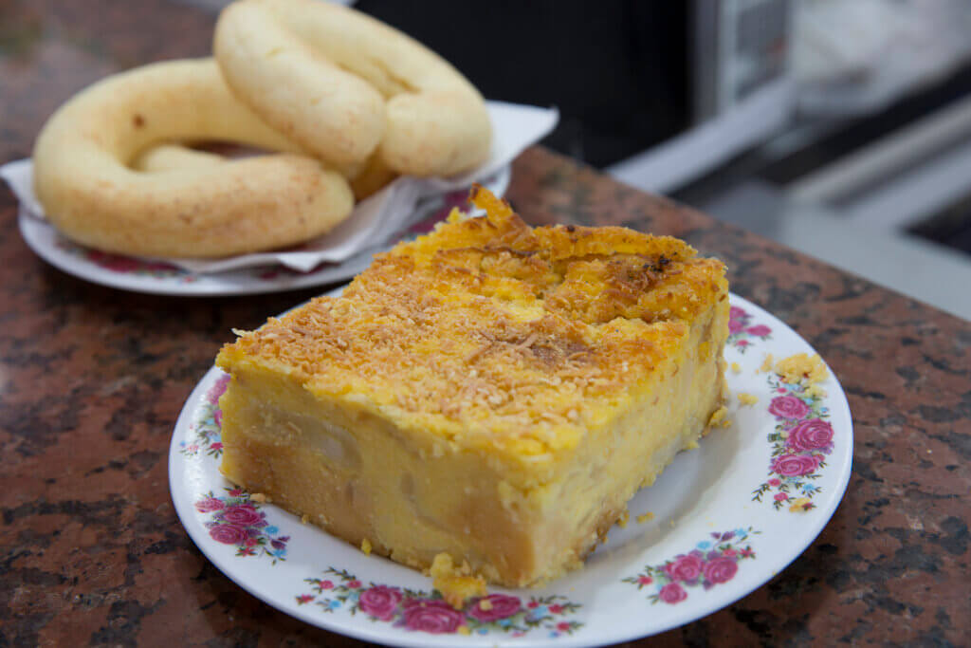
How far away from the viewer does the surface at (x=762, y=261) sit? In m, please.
0.440 m
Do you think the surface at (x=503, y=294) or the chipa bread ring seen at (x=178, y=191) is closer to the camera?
the surface at (x=503, y=294)
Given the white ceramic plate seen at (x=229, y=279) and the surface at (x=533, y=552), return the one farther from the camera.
the white ceramic plate seen at (x=229, y=279)
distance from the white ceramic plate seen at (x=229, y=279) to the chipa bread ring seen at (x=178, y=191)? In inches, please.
1.2 in
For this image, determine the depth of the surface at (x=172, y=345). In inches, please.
16.4 in
